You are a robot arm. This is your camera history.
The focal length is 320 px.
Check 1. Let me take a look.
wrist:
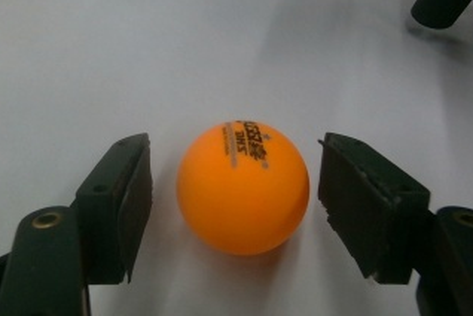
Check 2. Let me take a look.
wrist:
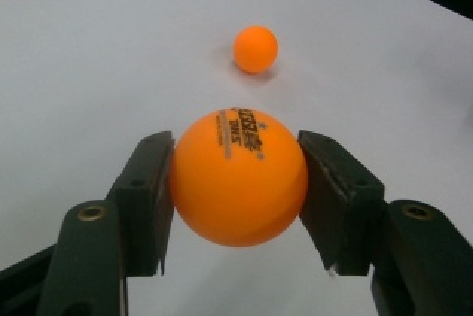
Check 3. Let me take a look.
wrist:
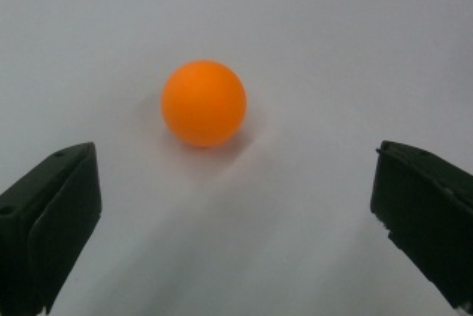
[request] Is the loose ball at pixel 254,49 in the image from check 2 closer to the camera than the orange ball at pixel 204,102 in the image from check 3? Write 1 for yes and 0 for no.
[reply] 0
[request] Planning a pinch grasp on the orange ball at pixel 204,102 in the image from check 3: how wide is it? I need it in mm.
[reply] Approximately 38 mm.
